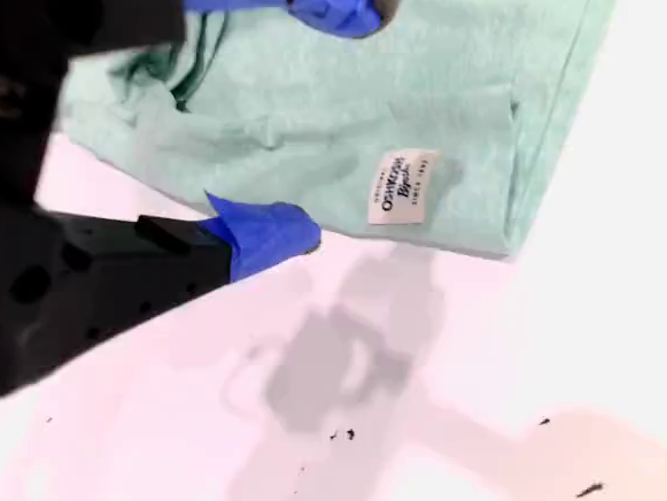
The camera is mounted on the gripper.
Tell me which of pixel [341, 500] and pixel [584, 492] sits nearer to the lens.
pixel [584, 492]

Quick check: how far is pixel [584, 492] from pixel [568, 183] (centimetres)?
8.3

i need the depth for pixel [568, 183]
(Unit: centimetres)
12.3

what is distance of pixel [542, 382] to the camera
(Unit: centimetres)
12.6

From the camera, how far is pixel [594, 386] (centimetres)?
11.9

